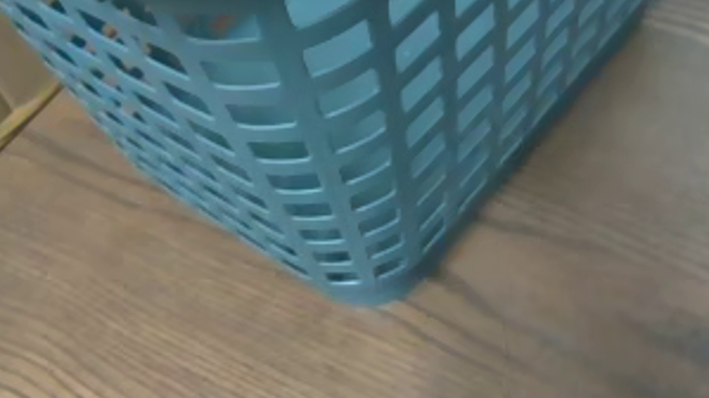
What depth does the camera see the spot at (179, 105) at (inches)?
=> ~12.0in
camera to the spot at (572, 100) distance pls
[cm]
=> ~50.1cm
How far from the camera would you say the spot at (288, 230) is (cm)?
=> ~35.8cm
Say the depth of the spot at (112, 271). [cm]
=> ~49.9cm
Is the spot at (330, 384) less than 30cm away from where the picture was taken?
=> No
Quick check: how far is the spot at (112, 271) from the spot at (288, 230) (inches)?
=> ~7.6in
